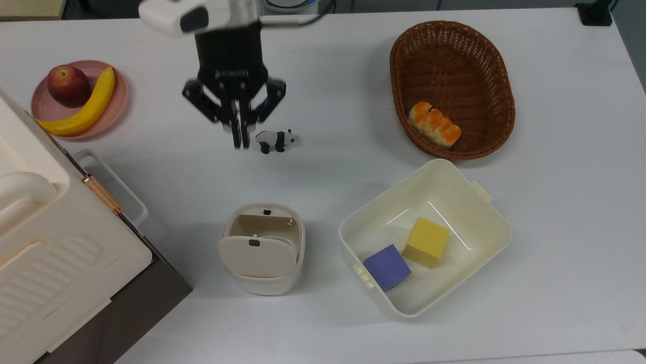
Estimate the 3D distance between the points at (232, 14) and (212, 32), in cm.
3.5
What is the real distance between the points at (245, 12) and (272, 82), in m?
0.104
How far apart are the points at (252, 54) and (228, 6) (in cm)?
6.6
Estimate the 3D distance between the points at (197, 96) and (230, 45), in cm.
9.6
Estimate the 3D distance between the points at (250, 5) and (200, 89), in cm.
13.7
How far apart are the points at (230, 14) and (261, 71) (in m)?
0.088
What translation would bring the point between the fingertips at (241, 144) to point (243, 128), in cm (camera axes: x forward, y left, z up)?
-3.0, -0.7, 1.9
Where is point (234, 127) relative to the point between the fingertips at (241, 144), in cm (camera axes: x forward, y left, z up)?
-3.0, 0.4, 2.0
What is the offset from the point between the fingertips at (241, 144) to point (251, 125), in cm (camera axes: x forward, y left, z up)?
-2.8, -1.8, 2.3
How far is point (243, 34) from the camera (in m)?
0.486
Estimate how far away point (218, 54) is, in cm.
49.5
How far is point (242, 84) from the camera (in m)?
0.538
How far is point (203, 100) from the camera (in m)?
0.564
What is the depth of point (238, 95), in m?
0.557
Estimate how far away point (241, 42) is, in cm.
49.0
